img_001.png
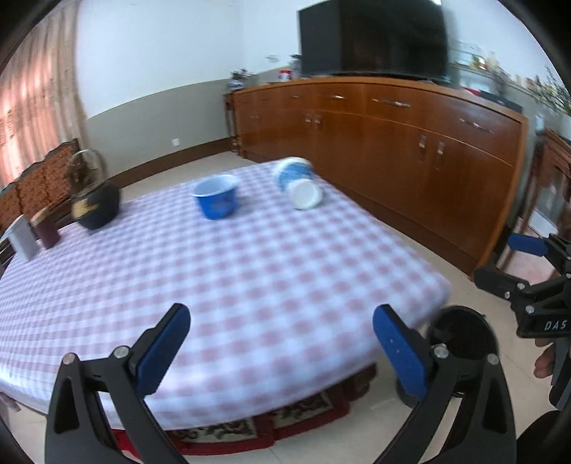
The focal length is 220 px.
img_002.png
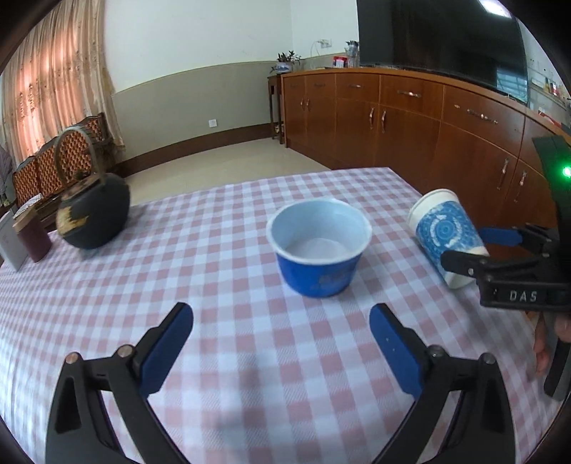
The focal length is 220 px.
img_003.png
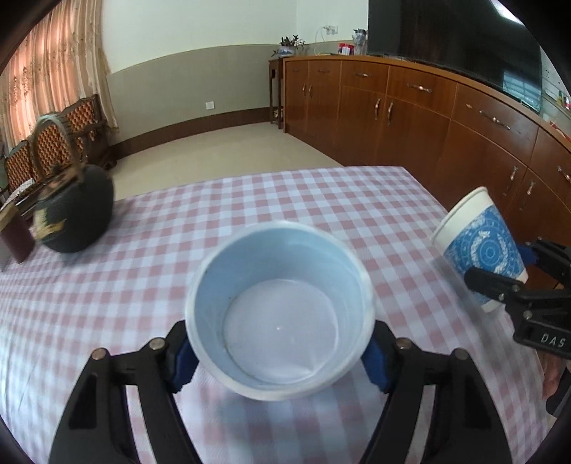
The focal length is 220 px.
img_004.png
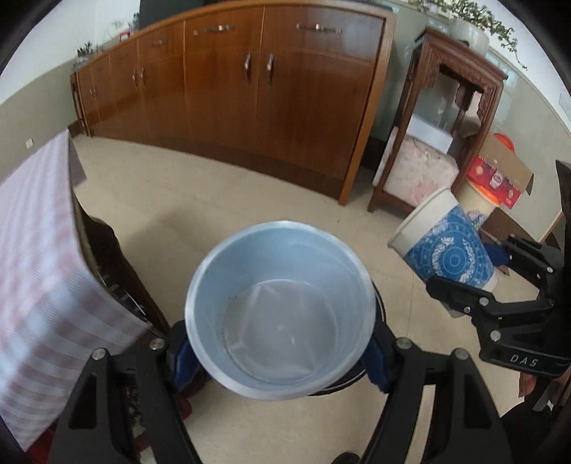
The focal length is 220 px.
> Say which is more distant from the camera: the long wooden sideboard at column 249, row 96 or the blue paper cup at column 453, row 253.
the long wooden sideboard
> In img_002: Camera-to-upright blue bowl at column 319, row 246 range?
about 21.2 cm
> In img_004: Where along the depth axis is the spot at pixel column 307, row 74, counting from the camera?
about 54.0 cm
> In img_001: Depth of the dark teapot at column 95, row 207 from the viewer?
about 35.2 cm
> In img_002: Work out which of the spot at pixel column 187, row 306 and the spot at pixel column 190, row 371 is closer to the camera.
the spot at pixel column 187, row 306
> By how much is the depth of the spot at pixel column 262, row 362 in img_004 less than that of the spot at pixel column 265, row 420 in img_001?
25.3 cm
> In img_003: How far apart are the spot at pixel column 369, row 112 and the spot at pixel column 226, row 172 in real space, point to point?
about 95.4 cm
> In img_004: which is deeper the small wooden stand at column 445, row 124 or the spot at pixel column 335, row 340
the small wooden stand at column 445, row 124
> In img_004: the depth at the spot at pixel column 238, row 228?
about 72.1 cm
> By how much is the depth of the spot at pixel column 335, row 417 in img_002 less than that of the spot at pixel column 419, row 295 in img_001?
9.5 cm
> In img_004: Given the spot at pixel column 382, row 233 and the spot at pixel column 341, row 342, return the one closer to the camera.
the spot at pixel column 341, row 342
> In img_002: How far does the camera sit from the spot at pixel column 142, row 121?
about 169.8 cm
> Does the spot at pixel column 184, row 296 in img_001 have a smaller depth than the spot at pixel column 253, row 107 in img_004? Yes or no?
yes
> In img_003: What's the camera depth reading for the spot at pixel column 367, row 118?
about 99.8 cm
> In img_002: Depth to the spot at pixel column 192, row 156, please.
about 210.6 cm
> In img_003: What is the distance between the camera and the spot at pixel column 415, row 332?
about 13.7 cm
